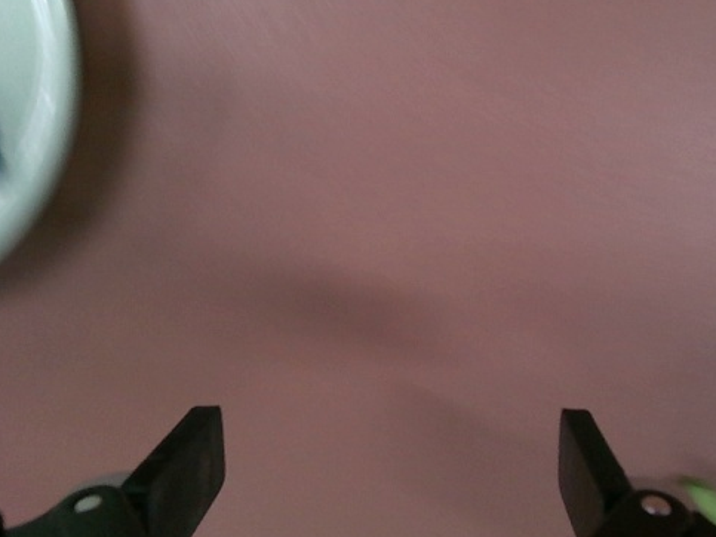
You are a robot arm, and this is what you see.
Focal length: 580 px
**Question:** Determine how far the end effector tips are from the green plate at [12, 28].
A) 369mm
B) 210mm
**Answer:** B

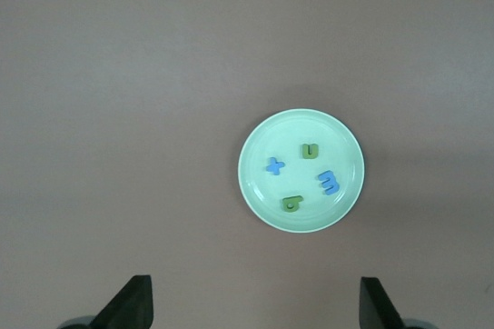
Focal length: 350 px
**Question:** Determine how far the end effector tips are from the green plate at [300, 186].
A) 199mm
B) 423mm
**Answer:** B

